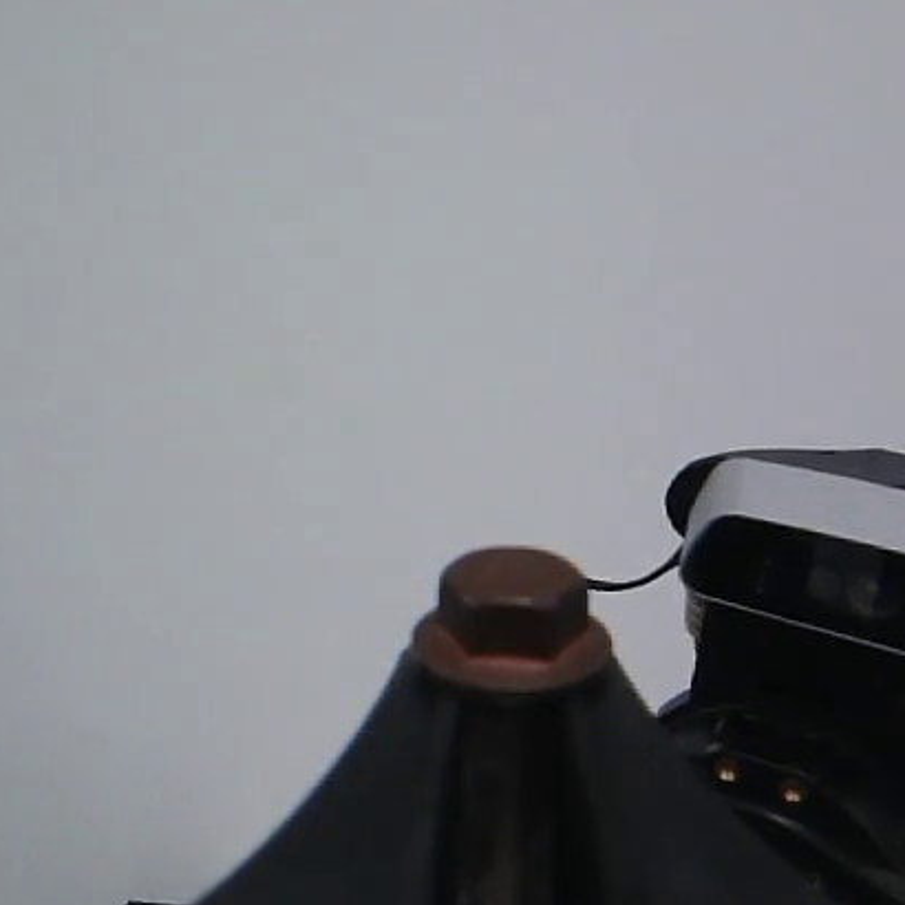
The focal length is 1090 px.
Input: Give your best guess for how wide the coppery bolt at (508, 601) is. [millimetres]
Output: 15 mm
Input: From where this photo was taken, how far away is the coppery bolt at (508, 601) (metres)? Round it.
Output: 0.11 m
